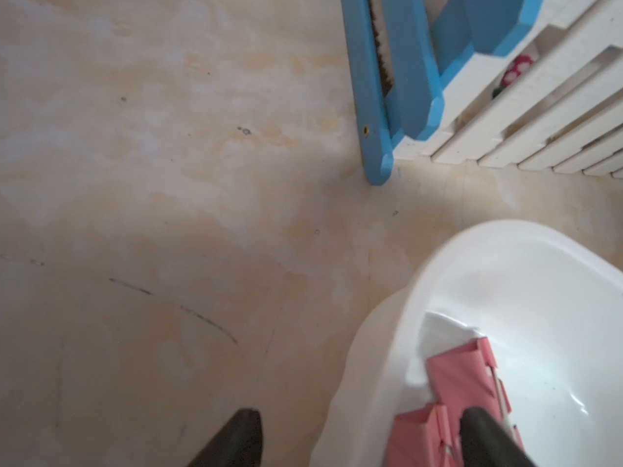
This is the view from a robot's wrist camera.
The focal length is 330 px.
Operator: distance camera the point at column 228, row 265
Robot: Around 0.13 meters.
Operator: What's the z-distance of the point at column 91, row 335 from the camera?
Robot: Its depth is about 0.12 meters.
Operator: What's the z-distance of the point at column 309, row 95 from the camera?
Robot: Around 0.16 meters.
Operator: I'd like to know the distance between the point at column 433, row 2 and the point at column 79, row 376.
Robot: They're about 0.17 meters apart.
